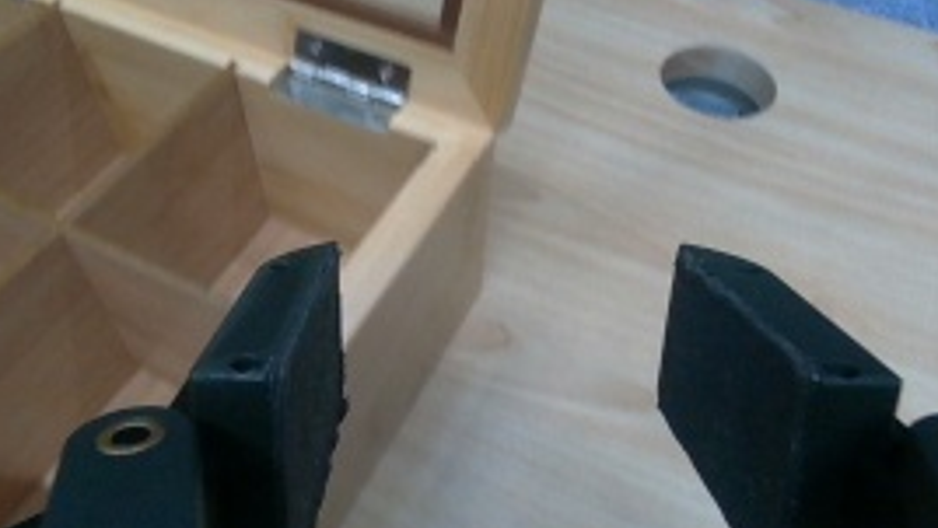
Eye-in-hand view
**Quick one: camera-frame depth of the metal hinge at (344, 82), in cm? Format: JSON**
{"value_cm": 21.6}

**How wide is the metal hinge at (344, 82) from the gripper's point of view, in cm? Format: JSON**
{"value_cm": 1.9}

